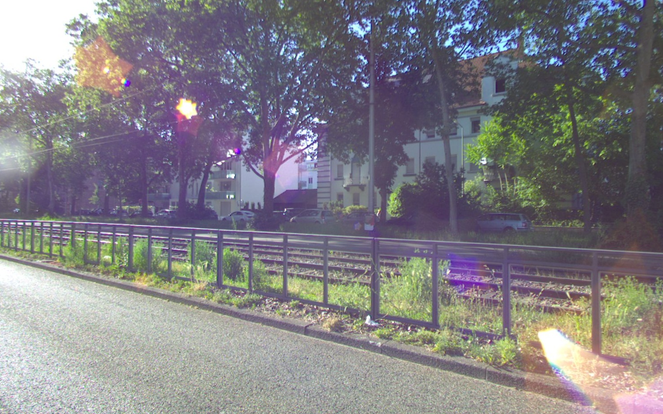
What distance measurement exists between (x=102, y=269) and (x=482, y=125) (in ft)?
125

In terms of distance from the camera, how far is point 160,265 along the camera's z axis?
8.59m

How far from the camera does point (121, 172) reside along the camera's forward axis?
48118 mm

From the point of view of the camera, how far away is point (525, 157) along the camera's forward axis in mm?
33837

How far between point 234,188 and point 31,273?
54756 millimetres

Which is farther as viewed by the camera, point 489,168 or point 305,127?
point 489,168

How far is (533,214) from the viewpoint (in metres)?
35.8

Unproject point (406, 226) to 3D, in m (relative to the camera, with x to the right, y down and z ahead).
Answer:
(4.13, 1.04, 24.80)

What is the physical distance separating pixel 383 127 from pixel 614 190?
17846 mm

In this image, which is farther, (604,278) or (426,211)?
(426,211)

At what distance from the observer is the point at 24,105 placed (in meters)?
48.7

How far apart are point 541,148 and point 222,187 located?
43362mm

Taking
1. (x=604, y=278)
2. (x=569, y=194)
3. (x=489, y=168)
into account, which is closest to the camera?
(x=604, y=278)

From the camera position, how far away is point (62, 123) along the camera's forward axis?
176ft

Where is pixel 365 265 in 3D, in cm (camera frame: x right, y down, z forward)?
(88, 146, 1165)

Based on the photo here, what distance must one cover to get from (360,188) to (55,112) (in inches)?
1469

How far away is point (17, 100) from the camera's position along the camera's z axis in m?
49.6

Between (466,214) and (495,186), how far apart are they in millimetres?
19061

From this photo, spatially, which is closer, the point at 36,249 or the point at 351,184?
the point at 36,249

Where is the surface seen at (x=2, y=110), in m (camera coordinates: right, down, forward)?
(-40.21, -11.47, 52.90)

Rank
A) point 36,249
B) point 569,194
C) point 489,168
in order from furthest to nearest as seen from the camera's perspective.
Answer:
point 489,168 → point 569,194 → point 36,249

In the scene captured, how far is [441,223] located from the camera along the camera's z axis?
2467cm

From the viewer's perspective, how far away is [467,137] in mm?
42056
